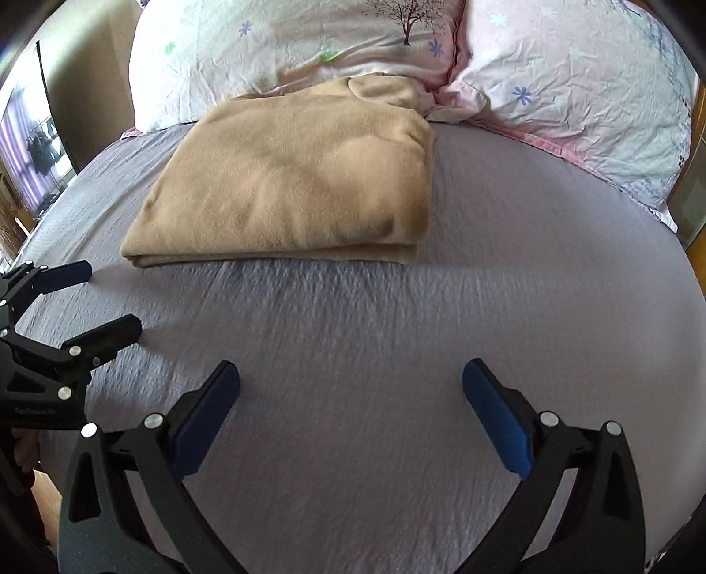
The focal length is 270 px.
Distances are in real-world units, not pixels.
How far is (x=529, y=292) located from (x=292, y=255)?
0.169 metres

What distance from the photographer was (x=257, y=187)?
153mm

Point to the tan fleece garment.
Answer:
(291, 181)

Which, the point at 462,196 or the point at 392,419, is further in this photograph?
the point at 462,196

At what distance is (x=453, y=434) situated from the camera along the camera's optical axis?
0.421ft

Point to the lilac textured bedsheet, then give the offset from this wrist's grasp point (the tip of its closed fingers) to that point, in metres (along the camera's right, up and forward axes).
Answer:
(397,353), offset (0.026, -0.002, 0.023)

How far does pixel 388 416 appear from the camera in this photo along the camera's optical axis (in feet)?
0.447

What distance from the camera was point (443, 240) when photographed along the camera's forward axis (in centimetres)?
18.7

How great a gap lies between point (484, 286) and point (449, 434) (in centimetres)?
9.9

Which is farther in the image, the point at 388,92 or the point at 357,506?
the point at 388,92

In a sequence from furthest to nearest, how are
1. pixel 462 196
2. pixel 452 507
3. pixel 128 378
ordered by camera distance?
pixel 462 196 → pixel 128 378 → pixel 452 507

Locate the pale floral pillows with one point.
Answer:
(309, 49)

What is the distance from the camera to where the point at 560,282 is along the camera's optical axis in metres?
0.168

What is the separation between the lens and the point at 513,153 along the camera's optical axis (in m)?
0.257

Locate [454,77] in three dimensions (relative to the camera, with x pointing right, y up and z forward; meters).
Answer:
(0.139, 0.280, 0.263)

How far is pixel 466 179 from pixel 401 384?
0.614ft

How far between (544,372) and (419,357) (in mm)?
88

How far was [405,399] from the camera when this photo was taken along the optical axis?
0.460 feet

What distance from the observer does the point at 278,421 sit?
135 mm

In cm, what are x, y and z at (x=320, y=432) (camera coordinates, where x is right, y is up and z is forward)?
(-1.6, -8.0, 13.3)
